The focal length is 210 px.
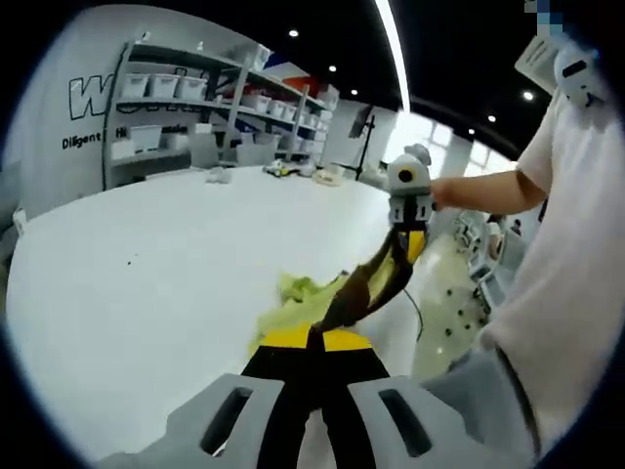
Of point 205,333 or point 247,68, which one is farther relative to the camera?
point 247,68

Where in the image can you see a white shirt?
(576, 244)

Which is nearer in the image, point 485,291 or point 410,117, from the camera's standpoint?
point 485,291

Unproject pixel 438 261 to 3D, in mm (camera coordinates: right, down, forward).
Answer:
(1917, 431, 2832)

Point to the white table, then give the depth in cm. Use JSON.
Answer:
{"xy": [166, 264], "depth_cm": 36.4}

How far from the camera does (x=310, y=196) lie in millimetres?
1062

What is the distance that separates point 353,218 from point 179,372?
86.1cm

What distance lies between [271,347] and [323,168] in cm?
181.4

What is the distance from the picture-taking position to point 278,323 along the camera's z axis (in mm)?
309

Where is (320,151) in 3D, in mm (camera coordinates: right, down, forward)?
(103, -2085, 5004)

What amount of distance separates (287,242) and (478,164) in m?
6.140

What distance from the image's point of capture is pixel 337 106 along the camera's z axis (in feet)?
16.203

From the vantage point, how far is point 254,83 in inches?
98.62

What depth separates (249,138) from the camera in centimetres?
220.3

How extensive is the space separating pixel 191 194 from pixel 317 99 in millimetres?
4740

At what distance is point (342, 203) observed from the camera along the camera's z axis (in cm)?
110.1

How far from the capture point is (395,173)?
30.9 cm

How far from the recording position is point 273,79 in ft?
7.716

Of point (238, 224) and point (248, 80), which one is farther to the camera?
point (248, 80)
